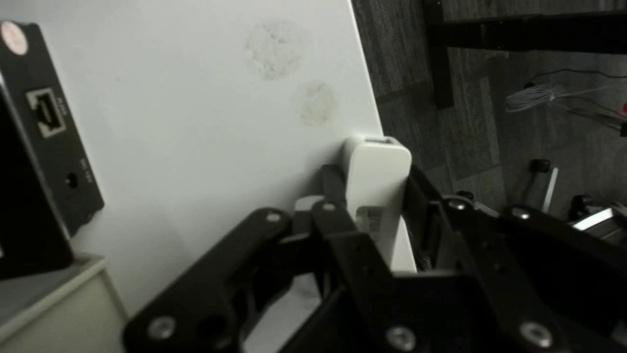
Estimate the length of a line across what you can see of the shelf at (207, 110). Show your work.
Physical span ≈ 13.2 cm
Edge pixels: (85, 150), (365, 59)
Span in pixels = √((365 - 85)² + (150 - 59)²) = 294 px
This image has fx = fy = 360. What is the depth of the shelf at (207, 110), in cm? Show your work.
Depth = focal length × physical span / span in pixels = 360 × 13.2 / 294 = 16.2 cm
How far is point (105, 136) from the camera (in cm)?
16.2
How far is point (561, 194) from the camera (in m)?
1.735
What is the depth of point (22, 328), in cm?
10.6
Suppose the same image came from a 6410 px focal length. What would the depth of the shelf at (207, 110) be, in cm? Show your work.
Depth = focal length × physical span / span in pixels = 6410 × 13.2 / 294 = 287.8 cm
